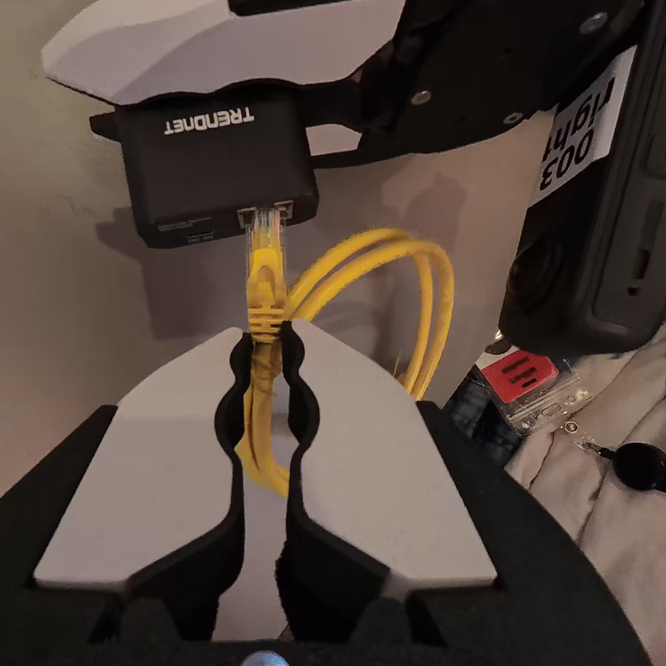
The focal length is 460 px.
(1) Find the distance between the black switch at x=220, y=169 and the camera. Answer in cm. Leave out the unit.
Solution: 12.5
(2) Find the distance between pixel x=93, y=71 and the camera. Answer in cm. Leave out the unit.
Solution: 11.4
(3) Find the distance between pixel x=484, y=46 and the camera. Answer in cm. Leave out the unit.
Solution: 12.9
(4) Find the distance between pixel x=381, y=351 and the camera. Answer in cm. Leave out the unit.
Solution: 26.7
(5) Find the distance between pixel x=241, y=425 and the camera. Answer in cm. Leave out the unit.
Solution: 10.3
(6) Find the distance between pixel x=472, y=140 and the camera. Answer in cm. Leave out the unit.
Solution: 17.9
